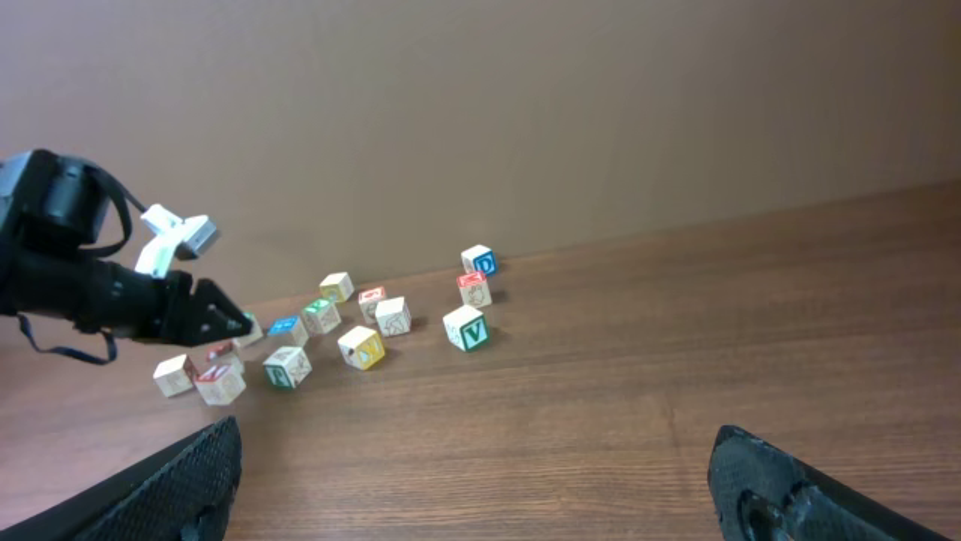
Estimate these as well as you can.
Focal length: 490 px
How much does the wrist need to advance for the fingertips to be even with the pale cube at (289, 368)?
0.312 m
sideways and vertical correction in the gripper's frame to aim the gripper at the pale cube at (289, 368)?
left: 0.182 m, then down: 0.210 m
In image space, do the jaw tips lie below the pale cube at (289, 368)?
yes
